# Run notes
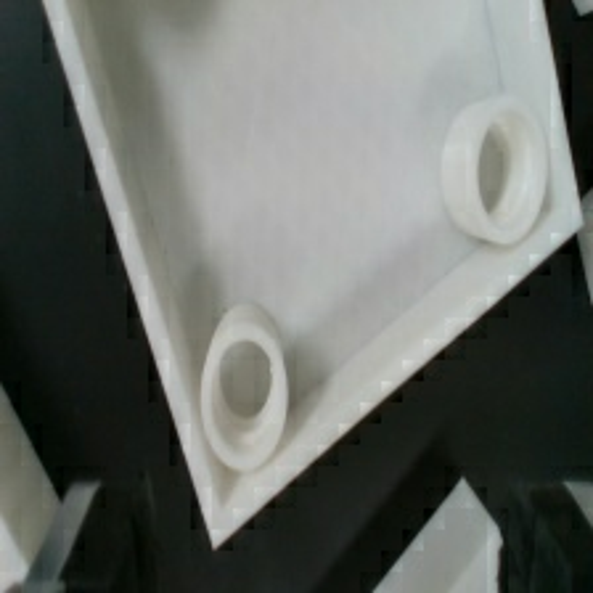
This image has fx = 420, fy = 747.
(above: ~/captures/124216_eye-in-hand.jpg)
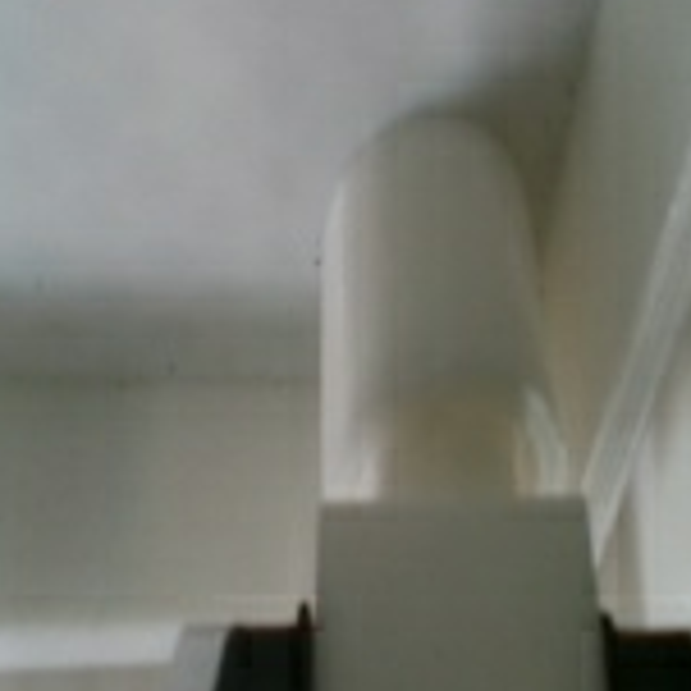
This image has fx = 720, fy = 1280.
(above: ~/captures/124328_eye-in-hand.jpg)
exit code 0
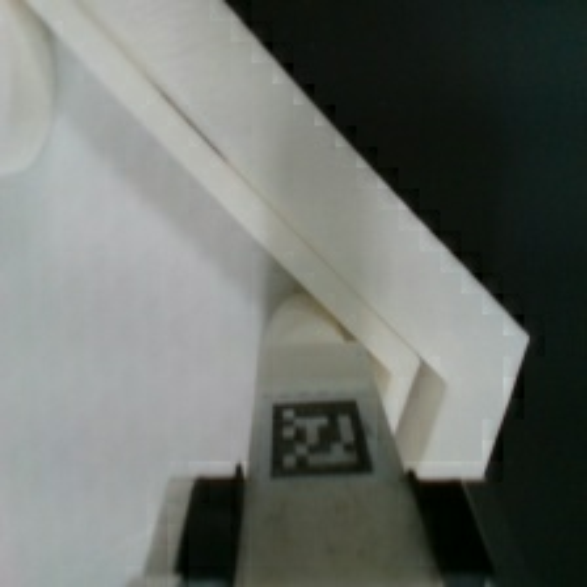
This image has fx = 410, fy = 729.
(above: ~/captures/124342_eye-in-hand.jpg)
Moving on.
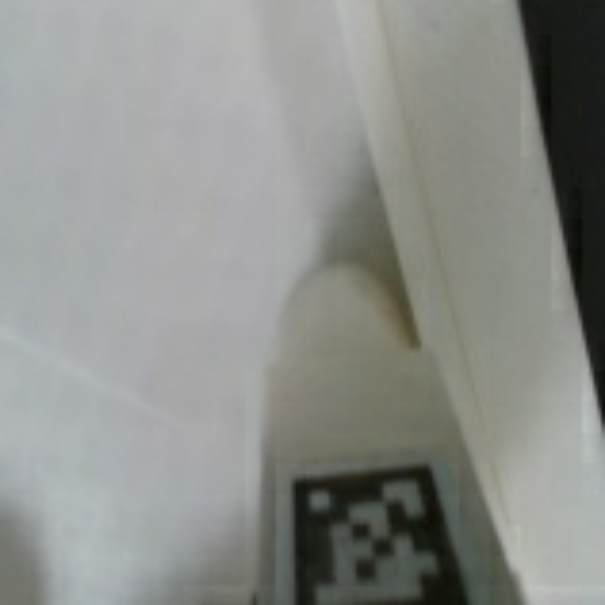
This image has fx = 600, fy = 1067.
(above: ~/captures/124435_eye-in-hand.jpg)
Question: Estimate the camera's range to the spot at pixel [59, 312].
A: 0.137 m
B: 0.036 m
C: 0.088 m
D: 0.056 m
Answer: A: 0.137 m

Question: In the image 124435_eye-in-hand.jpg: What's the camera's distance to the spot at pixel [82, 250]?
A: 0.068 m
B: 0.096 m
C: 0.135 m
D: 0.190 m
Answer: C: 0.135 m

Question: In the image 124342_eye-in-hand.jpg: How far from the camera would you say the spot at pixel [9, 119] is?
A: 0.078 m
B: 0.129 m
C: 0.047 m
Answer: B: 0.129 m

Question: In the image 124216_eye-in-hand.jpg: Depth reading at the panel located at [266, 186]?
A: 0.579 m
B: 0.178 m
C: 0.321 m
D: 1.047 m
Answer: B: 0.178 m

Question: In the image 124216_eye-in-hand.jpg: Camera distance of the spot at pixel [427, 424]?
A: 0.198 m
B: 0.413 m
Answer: A: 0.198 m

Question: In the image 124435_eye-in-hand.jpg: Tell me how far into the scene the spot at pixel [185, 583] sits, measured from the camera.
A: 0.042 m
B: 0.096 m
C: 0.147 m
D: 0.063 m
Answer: C: 0.147 m

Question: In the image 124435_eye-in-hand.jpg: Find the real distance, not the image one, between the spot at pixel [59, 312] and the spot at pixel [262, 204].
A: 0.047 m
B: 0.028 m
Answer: A: 0.047 m

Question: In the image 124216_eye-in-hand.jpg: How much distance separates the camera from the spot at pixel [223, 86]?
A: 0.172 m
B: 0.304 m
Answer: A: 0.172 m

